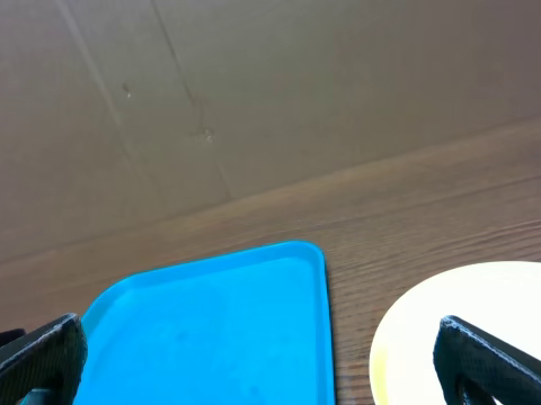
Range to the blue plate at [207, 330] in cm? Just the number.
=> 36.7
Compared with the jaws, is the blue plate at [207, 330] on the left or the right?
=> left
